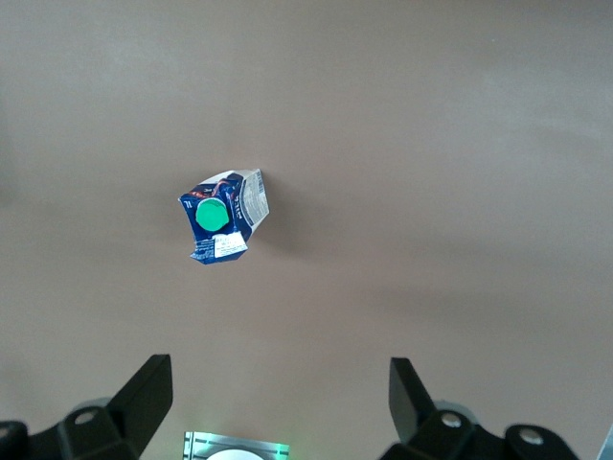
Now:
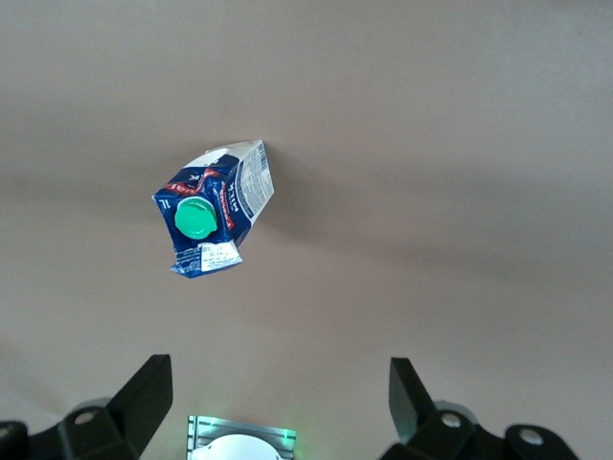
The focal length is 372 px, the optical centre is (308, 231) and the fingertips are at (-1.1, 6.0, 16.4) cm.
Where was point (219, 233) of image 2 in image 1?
[230, 225]
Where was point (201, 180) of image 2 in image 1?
[216, 187]
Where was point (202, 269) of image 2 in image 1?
[215, 256]
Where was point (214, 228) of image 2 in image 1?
[226, 221]
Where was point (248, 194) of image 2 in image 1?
[249, 208]
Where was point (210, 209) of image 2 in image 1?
[223, 206]
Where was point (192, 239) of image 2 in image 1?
[208, 231]
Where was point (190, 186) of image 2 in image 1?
[205, 194]
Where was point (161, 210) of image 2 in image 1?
[185, 208]
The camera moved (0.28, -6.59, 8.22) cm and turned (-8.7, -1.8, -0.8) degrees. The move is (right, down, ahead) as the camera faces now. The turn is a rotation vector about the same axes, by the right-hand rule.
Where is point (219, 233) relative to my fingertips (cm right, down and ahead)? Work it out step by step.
Same point in image 1: (230, 225)
Lens distortion: small
With the camera's turn undone = (230, 225) rotated by (8.7, 1.8, 0.8) degrees = (242, 167)
Shift in y = 167 - 233 = -66 px
Pixels from centre = 167 - 231 = -64 px
Depth = (focal length × move down - pixels from centre × move ahead) / shift = (372 × (-6.59) - (-64) × 8.22) / (-66) = (-2451.48 - (-526.08)) / (-66) = -1925.4 / (-66) = 29.2 cm
Right of the camera = (x - centre x) × depth / focal length = (219 - 308) × 29.2 / 372 = -7.0 cm
Down from the camera = (y - centre y) × depth / focal length = (233 - 231) × 29.2 / 372 = 0.2 cm
Offset = (right, down, depth) - fingertips = (-7.0, 0.2, 29.2) - (-1.1, 6.0, 16.4) = (-5.9, -5.8, 12.8) cm
Between the fingers? no
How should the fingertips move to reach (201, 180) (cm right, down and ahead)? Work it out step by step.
Same point in image 1: (216, 187)
Lens distortion: small
With the camera's turn undone = (216, 187) rotated by (8.7, 1.8, 0.8) degrees = (227, 128)
Shift in y = 128 - 180 = -52 px
Pixels from centre = 128 - 231 = -103 px
Depth = (focal length × move down - pixels from centre × move ahead) / shift = (372 × (-6.59) - (-103) × 8.22) / (-52) = (-2451.48 - (-846.66)) / (-52) = -1604.82 / (-52) = 30.9 cm
Right of the camera = (x - centre x) × depth / focal length = (201 - 308) × 30.9 / 372 = -8.9 cm
Down from the camera = (y - centre y) × depth / focal length = (180 - 231) × 30.9 / 372 = -4.2 cm
Offset = (right, down, depth) - fingertips = (-8.9, -4.2, 30.9) - (-1.1, 6.0, 16.4) = (-7.8, -10.2, 14.5) cm
Between the fingers? no
